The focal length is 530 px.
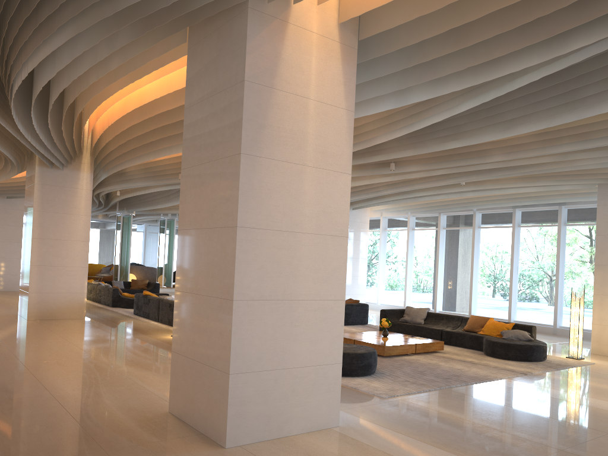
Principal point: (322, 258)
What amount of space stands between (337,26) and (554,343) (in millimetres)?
10080

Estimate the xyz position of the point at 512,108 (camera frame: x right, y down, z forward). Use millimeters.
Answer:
(2543, -1995, 7030)

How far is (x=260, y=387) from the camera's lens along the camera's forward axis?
4633 millimetres

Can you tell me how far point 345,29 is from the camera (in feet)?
16.9

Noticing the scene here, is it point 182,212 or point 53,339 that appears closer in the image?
point 182,212

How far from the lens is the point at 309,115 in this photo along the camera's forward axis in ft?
16.1

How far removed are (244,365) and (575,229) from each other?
12.3m

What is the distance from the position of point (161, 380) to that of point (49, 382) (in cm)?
131

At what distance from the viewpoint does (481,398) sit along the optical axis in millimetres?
6680

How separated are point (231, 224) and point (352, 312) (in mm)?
9760

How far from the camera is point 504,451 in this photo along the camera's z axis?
471 cm

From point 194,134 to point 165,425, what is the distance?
2.83m

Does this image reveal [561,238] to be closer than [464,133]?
No

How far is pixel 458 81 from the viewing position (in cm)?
557

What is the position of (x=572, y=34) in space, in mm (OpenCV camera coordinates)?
(2118, -1891, 4453)

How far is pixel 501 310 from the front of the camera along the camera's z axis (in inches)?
622

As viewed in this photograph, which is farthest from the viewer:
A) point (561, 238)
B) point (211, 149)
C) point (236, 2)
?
point (561, 238)

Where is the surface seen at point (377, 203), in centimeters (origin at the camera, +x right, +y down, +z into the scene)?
(173, -169, 1637)

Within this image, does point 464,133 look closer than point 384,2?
No

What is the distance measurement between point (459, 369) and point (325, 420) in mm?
4085

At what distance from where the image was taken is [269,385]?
4.69m

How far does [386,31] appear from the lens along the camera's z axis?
209 inches

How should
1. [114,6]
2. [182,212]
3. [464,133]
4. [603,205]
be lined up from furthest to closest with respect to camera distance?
[603,205], [464,133], [182,212], [114,6]
